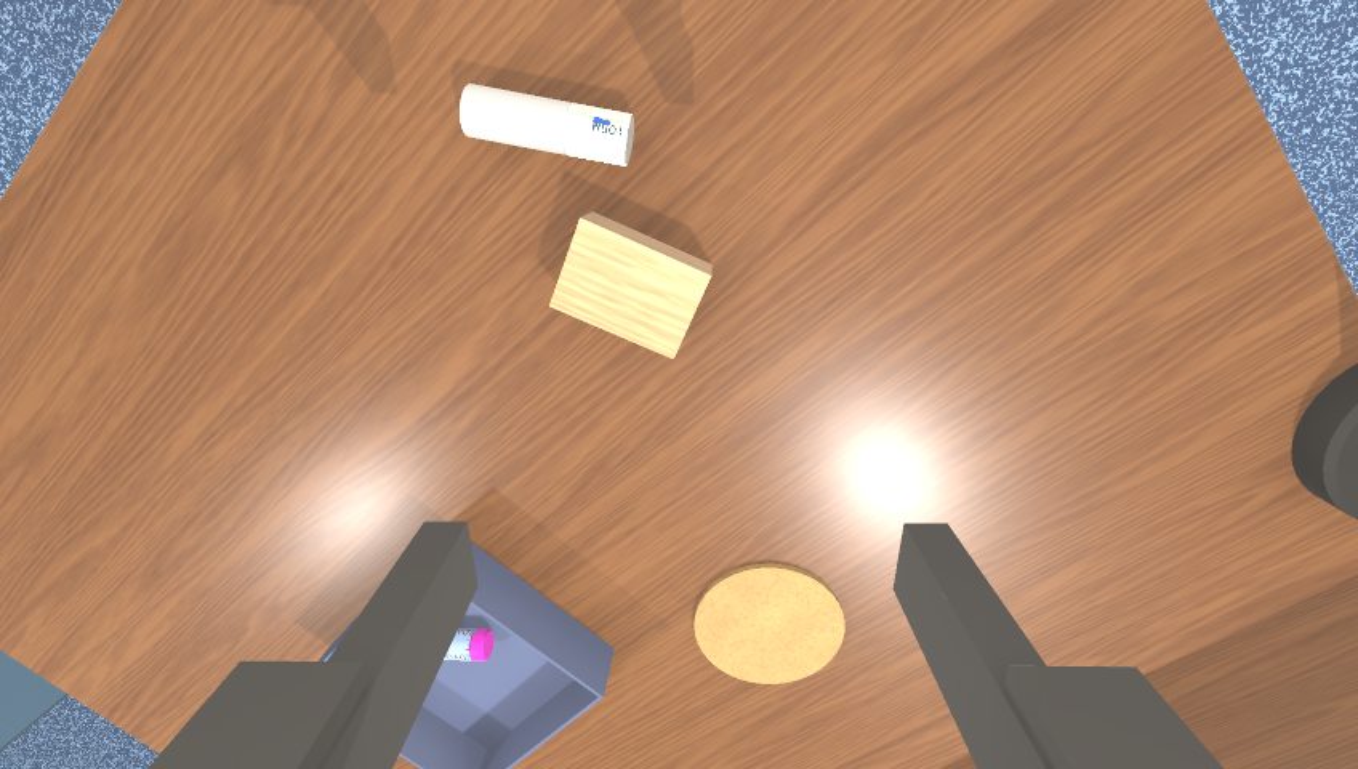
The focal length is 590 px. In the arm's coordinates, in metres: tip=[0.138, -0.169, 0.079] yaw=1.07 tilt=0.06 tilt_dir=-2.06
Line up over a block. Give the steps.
Block: pixel (630, 284)
Spot straight below the gripper: (703, 341)
Offset right in the picture ≈ -0.032 m
Offset up in the picture ≈ 0.034 m
Picture right, in the arm's axes = (cos(yaw), sin(yaw)) = (cos(1.07), sin(1.07)) = (0.480, 0.877)
Picture up, in the arm's axes = (-sin(yaw), cos(yaw)) = (-0.877, 0.480)
Move = offset right × picture right + offset up × picture up = -0.032 × (0.480, 0.877) + 0.034 × (-0.877, 0.480) = (-0.045, -0.012) m
Goal = tip + move = (0.138, -0.169) + (-0.045, -0.012) = (0.093, -0.181) m
Length of the move = √((-0.045)² + (-0.012)²) = 0.047 m
Lined up before moving (within 0.02 m)? 0.047 ≥ 0.02, so no
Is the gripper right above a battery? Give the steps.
Battery: pixel (546, 124)
Spot straight below the gripper: (703, 341)
Offset right in the picture ≈ -0.065 m
Offset up in the picture ≈ 0.099 m
Picture right, in the arm's axes = (cos(yaw), sin(yaw)) = (cos(1.07), sin(1.07)) = (0.480, 0.877)
Picture up, in the arm's axes = (-sin(yaw), cos(yaw)) = (-0.877, 0.480)
Move = offset right × picture right + offset up × picture up = -0.065 × (0.480, 0.877) + 0.099 × (-0.877, 0.480) = (-0.118, -0.009) m
Goal = tip + move = (0.138, -0.169) + (-0.118, -0.009) = (0.020, -0.178) m
Length of the move = √((-0.118)² + (-0.009)²) = 0.118 m
Lined up (within 0.02 m)? 0.118 ≥ 0.02, so no
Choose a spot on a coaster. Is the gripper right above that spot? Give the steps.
Coaster: pixel (769, 624)
Spot straight below the gripper: (703, 341)
Offset right in the picture ≈ 0.043 m
Offset up in the picture ≈ -0.175 m
Picture right, in the arm's axes = (cos(yaw), sin(yaw)) = (cos(1.07), sin(1.07)) = (0.480, 0.877)
Picture up, in the arm's axes = (-sin(yaw), cos(yaw)) = (-0.877, 0.480)
Move = offset right × picture right + offset up × picture up = 0.043 × (0.480, 0.877) + (-0.175) × (-0.877, 0.480) = (0.174, -0.046) m
Goal = tip + move = (0.138, -0.169) + (0.174, -0.046) = (0.312, -0.215) m
Length of the move = √(0.174² + (-0.046)²) = 0.180 m
Lined up (within 0.02 m)? 0.180 ≥ 0.02, so no
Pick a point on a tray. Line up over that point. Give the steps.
Tray: pixel (508, 684)
Spot straight below the gripper: (703, 341)
Offset right in the picture ≈ -0.123 m
Offset up in the picture ≈ -0.237 m
Picture right, in the arm's axes = (cos(yaw), sin(yaw)) = (cos(1.07), sin(1.07)) = (0.480, 0.877)
Picture up, in the arm's axes = (-sin(yaw), cos(yaw)) = (-0.877, 0.480)
Move = offset right × picture right + offset up × picture up = -0.123 × (0.480, 0.877) + (-0.237) × (-0.877, 0.480) = (0.149, -0.222) m
Goal = tip + move = (0.138, -0.169) + (0.149, -0.222) = (0.287, -0.391) m
Length of the move = √(0.149² + (-0.222)²) = 0.267 m
Lined up before moving (within 0.02 m)? 0.267 ≥ 0.02, so no
